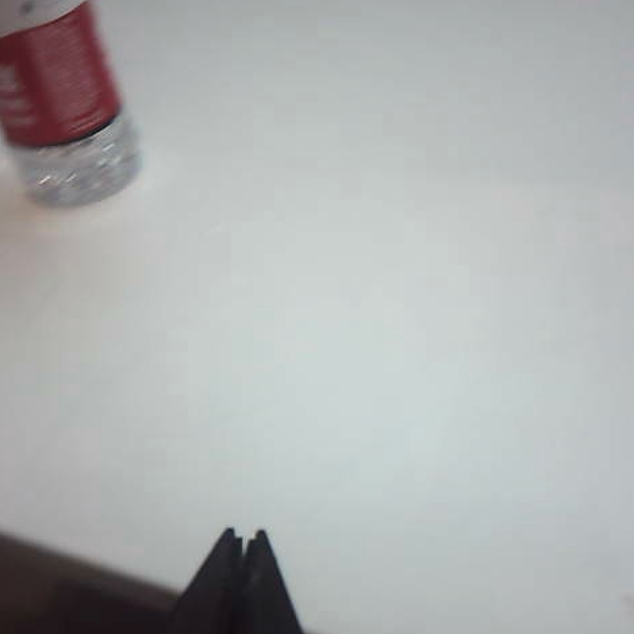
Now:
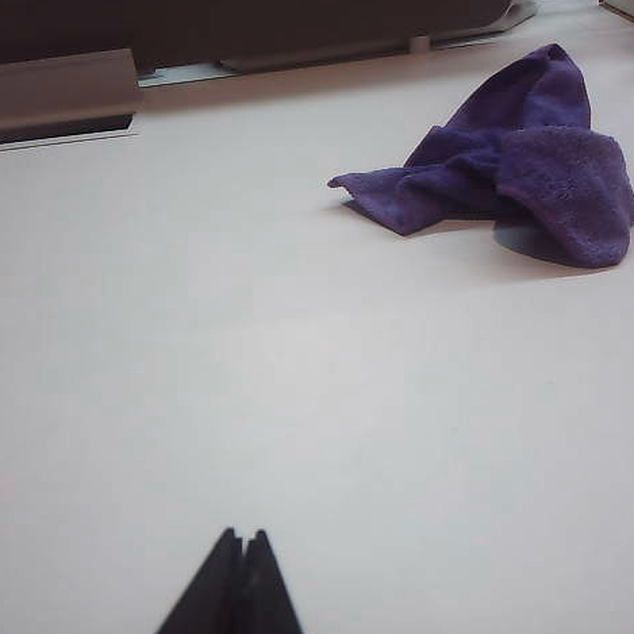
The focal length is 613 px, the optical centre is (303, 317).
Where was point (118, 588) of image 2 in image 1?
[459, 433]
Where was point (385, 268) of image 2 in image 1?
out of view
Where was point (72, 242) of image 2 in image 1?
[391, 62]
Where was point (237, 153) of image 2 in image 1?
out of view
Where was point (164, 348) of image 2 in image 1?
[502, 194]
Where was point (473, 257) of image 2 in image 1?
out of view
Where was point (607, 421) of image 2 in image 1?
out of view
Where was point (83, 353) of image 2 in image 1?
[408, 181]
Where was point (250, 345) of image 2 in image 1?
[613, 212]
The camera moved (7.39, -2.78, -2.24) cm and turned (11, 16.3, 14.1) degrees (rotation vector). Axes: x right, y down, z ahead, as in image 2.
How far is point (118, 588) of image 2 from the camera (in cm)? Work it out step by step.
Same point in image 1: (459, 433)
Lens distortion: small
Corrected for the turn = (459, 433) rotated by (-11, -16.3, -14.1) degrees = (324, 532)
Shift in x = 324 - 118 = 206 px
Pixels from centre = 324 - 303 = 21 px
Depth = (focal length * move right - pixels from centre * move ahead) / shift = (613 * 7.39 - 21 * (-2.24)) / 206 = (4530.07 - (-47.04)) / 206 = 4577.11 / 206 = 22.2 cm
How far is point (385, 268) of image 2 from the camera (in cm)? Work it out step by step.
Same point in image 1: out of view, so can't triangulate
Depth ≈ 37.1 cm
